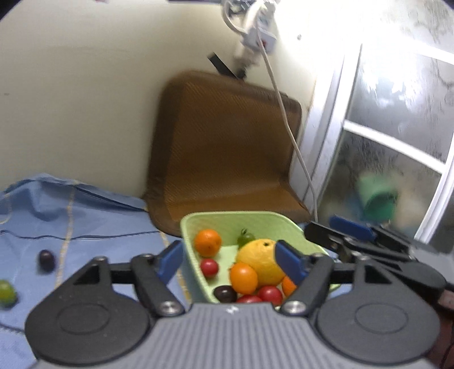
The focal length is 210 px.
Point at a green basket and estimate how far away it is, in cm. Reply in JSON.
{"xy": [264, 224], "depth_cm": 34.5}
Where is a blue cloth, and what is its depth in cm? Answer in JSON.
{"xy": [81, 222], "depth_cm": 27.8}
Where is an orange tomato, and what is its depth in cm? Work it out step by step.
Position in the image: (243, 277)
Edge pixels: (229, 278), (258, 278)
Size in the image = 258 − 229 = 29 px
Real size ≈ 3.0 cm
Distance from the camera = focal length × real size / size in the image = 210 × 3.0 / 29 = 21.7 cm
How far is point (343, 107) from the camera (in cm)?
49.8
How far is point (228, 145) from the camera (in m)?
0.441
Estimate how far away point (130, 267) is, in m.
0.087
